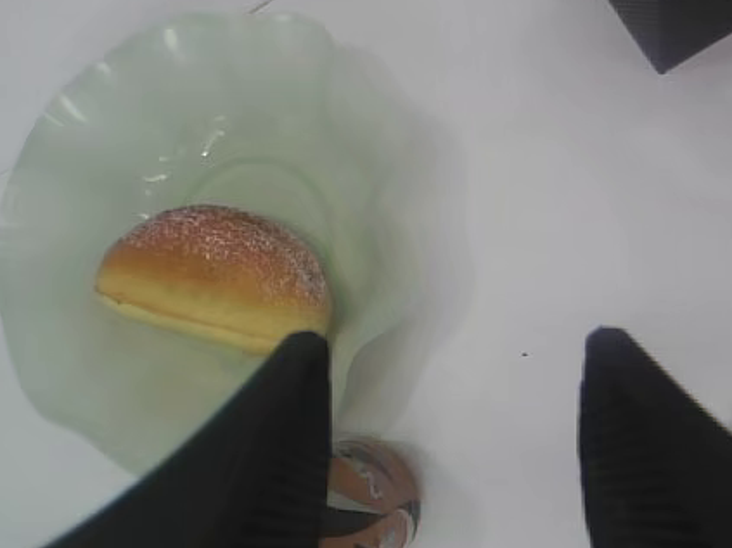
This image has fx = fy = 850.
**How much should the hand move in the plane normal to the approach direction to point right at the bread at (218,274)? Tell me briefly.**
The gripper should go 100 mm left and 107 mm down.

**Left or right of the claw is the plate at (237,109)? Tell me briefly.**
Looks like left.

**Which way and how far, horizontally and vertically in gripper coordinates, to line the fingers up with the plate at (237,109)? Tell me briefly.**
Move the gripper 109 mm left and 60 mm down.

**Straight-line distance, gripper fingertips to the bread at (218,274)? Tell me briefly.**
275 mm, roughly.

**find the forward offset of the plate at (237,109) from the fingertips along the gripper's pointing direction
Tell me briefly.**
327 mm in the pointing direction.

